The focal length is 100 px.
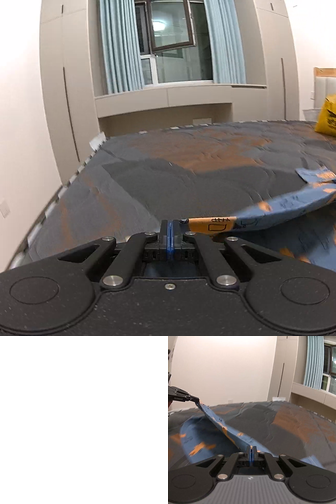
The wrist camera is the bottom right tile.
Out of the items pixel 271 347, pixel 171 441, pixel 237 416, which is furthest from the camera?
pixel 271 347

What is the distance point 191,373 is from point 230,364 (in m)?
0.629

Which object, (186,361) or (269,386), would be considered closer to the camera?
(186,361)

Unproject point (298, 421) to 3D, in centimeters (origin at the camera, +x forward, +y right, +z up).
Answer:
(64.6, 34.6, -0.8)

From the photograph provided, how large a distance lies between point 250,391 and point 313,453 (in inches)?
66.40

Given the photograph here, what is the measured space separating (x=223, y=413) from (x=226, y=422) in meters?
0.121

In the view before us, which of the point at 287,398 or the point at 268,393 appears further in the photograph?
the point at 268,393

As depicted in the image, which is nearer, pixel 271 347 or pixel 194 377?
pixel 194 377

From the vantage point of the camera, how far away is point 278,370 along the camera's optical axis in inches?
72.19

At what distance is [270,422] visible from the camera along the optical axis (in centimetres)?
54.6

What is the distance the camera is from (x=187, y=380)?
1055mm

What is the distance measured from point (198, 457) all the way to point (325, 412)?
2.182 m

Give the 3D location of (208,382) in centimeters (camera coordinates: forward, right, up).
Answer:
(127.7, -65.1, 58.6)

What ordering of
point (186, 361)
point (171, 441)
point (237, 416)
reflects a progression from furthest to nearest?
1. point (186, 361)
2. point (237, 416)
3. point (171, 441)

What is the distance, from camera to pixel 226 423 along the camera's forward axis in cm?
46.0

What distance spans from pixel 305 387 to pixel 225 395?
1444 mm

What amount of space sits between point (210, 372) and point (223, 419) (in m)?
1.138

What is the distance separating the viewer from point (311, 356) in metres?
1.548

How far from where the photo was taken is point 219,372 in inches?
51.73

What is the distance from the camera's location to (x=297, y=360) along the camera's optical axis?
150.5 cm

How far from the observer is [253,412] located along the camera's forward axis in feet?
2.148

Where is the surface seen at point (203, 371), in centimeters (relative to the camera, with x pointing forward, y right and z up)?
(114.8, -71.3, 72.6)

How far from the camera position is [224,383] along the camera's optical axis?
144.5cm
